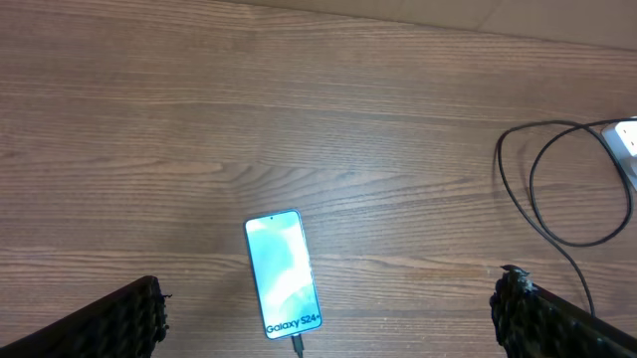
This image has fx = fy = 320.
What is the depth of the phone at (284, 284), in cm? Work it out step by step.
Physical span ≈ 15.9 cm
Endpoints: (269, 214), (295, 334)
Span in pixels = √((295 − 269)² + (334 − 214)²) = 123 px
Depth = focal length × physical span ÷ span in pixels = 320 × 15.9 ÷ 123 = 41.4 cm
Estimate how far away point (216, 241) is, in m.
0.430
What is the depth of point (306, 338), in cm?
42.5
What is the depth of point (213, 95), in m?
0.465
